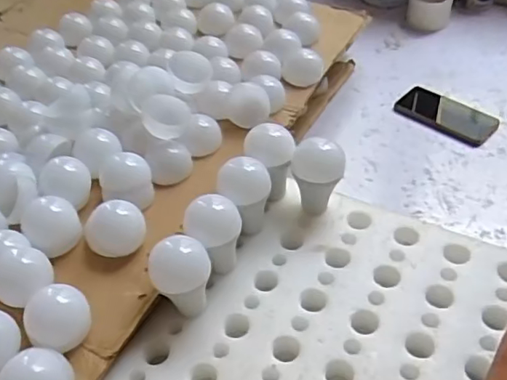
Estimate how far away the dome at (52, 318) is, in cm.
57.7
